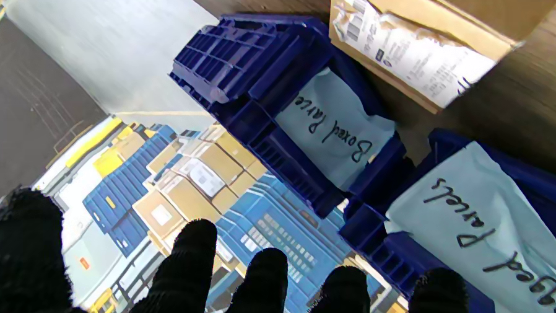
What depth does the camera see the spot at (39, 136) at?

The camera depth at the spot at (39, 136) is 0.717 metres.

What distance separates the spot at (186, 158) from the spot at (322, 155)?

Going straight from the spot at (186, 158) to the spot at (322, 155) covers 0.340 metres.

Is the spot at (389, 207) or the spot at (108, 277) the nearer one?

Comparing how far the spot at (389, 207) and the spot at (108, 277) are from the camera, the nearer is the spot at (389, 207).

